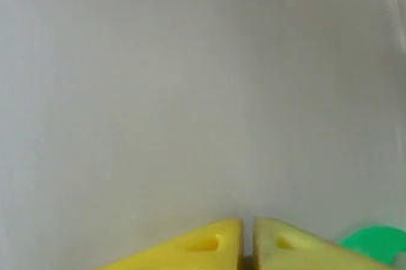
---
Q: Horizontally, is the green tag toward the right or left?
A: right
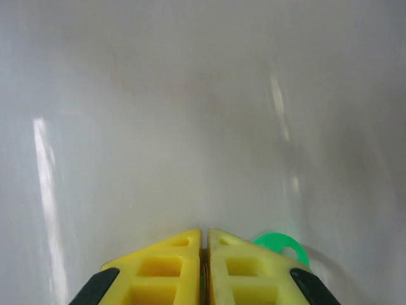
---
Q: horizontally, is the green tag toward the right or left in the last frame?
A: right
